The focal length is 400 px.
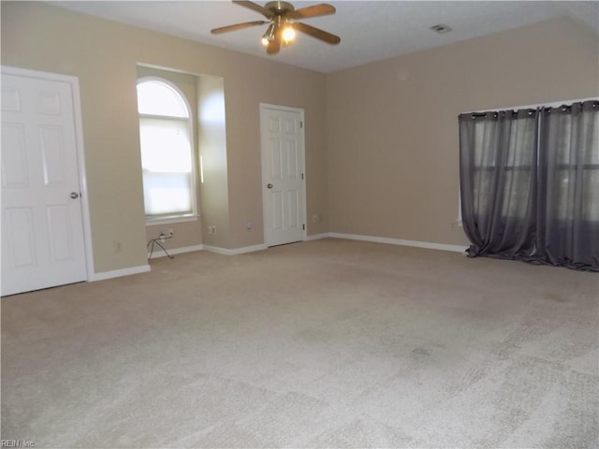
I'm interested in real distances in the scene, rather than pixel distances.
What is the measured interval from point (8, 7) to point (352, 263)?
4.40 metres

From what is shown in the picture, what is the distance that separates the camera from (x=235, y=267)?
4887 mm

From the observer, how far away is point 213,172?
5809mm

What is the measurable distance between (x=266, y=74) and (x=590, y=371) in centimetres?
529

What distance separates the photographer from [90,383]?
2199mm

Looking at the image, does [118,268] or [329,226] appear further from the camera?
[329,226]

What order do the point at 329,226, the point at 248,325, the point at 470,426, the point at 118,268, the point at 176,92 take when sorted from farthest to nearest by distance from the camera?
the point at 329,226 > the point at 176,92 > the point at 118,268 > the point at 248,325 > the point at 470,426

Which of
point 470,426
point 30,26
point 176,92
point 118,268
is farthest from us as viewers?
point 176,92

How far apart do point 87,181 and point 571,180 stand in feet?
17.3

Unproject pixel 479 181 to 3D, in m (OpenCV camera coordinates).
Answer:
(2.32, -0.56, 5.15)

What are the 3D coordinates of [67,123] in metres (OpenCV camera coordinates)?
(-2.41, -1.05, 4.18)

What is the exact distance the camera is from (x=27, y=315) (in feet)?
10.9

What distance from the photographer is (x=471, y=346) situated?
8.43 feet

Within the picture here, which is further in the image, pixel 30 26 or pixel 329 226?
pixel 329 226

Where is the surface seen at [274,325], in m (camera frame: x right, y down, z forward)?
(-0.19, 0.75, 3.00)

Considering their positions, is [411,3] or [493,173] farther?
[493,173]

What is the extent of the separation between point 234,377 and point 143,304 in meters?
1.68

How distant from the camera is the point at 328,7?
3002 mm

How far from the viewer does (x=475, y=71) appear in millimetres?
5207

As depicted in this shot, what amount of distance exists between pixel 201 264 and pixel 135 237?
2.86 ft

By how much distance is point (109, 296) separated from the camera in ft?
12.6

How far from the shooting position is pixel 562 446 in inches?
64.1

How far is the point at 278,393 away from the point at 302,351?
51cm
